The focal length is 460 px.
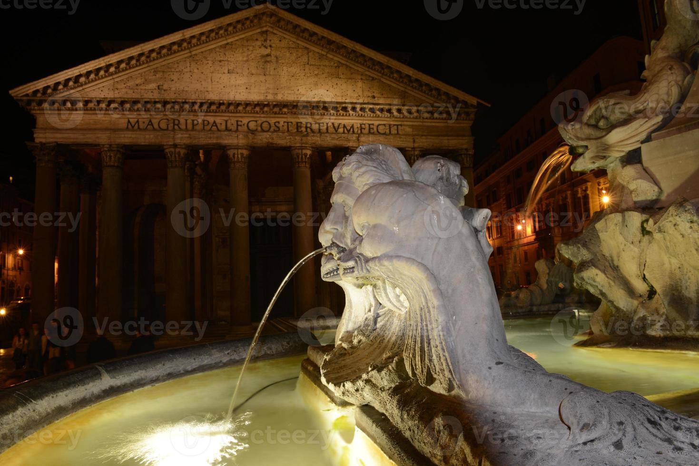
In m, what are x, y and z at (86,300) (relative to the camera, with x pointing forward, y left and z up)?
(20.97, 11.99, -3.07)

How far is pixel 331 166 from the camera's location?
24.9 metres

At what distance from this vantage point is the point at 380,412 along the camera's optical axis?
2.28 metres

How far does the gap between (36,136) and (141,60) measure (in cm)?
496

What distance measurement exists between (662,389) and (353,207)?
2613 millimetres

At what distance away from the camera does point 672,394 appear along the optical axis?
8.55 feet

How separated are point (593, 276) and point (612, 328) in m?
0.63

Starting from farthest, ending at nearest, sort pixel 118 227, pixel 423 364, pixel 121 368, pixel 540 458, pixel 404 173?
pixel 118 227, pixel 121 368, pixel 404 173, pixel 423 364, pixel 540 458

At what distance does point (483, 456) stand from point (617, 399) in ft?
1.53

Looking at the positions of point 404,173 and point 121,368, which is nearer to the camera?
point 404,173

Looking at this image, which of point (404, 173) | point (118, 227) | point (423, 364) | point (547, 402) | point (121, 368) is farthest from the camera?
point (118, 227)

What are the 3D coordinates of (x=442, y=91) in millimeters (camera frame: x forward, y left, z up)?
(20516, -4143, 6321)

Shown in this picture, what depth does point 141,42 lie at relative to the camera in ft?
84.1

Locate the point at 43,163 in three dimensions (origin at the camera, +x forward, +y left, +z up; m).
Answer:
(17.55, 11.70, 2.64)

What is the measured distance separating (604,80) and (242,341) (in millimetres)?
32567

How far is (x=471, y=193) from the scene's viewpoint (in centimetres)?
2061

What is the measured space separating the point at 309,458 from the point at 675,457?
70.9 inches

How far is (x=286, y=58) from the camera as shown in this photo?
19.8 m

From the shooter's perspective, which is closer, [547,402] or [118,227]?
[547,402]

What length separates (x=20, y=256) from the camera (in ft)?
137

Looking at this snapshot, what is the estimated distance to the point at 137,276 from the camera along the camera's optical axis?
960 inches

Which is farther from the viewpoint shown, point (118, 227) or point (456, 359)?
point (118, 227)

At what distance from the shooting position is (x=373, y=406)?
2.41 m
